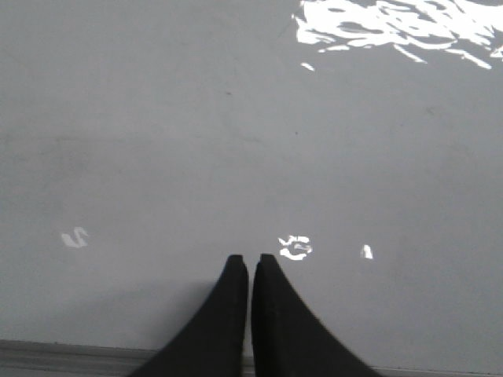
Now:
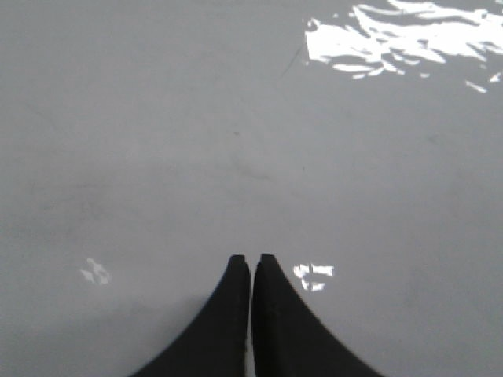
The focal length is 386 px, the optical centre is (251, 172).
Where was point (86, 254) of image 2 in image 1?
[64, 214]
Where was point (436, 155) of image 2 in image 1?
[431, 129]
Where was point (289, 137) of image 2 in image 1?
[282, 103]
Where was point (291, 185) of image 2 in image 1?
[281, 153]
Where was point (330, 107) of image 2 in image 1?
[326, 74]
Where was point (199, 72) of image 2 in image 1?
[189, 29]
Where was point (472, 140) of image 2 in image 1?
[468, 115]
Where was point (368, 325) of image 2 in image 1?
[352, 297]
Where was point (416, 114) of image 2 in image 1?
[413, 85]
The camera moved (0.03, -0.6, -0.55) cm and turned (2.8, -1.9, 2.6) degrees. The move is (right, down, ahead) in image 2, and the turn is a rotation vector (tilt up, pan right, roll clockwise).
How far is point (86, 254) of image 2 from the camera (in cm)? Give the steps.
Same point in image 1: (64, 214)
Lens distortion: small
With the camera's turn undone = (64, 214) rotated by (-2.8, 1.9, -2.6) degrees = (81, 241)
Parallax in y = 241 - 254 = -13 px
Pixels from centre = 241 - 172 = 69 px
Depth = (focal length * move down - pixels from centre * move ahead) / parallax = (386 * (-0.6) - 69 * (-0.55)) / (-13) = (-231.6 - (-37.95)) / (-13) = -193.65 / (-13) = 14.9 cm
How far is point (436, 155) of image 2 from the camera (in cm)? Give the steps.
Same point in image 1: (431, 129)
Lens distortion: small
With the camera's turn undone = (431, 129) rotated by (-2.8, 1.9, -2.6) degrees = (444, 139)
Parallax in y = 139 - 155 = -16 px
Pixels from centre = 139 - 172 = -33 px
Depth = (focal length * move down - pixels from centre * move ahead) / parallax = (386 * (-0.6) - (-33) * (-0.55)) / (-16) = (-231.6 - 18.15) / (-16) = -249.75 / (-16) = 15.6 cm
